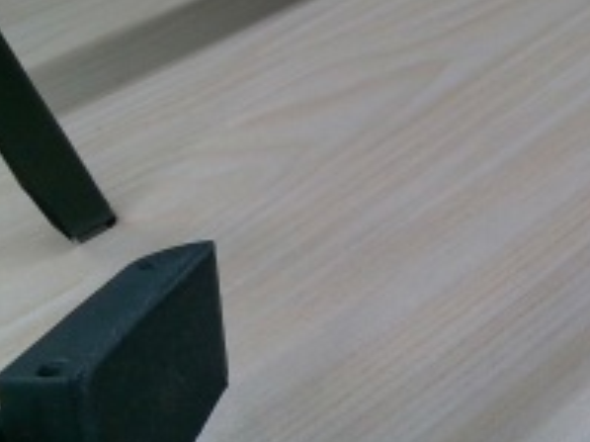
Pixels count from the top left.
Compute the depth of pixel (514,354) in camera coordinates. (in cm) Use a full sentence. The camera sees pixel (514,354) at a depth of 15.4 centimeters.
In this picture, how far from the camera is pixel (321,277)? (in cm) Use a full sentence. The depth of pixel (321,277) is 18.6 centimeters.
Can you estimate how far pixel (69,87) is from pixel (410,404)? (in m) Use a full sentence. In the real scene, pixel (410,404) and pixel (69,87) are separated by 0.198 meters, point to point.
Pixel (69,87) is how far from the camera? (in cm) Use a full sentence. Pixel (69,87) is at a depth of 28.1 centimeters.
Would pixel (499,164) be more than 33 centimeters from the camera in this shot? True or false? False
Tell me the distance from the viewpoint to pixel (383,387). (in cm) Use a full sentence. The camera is separated from pixel (383,387) by 15.7 centimeters.
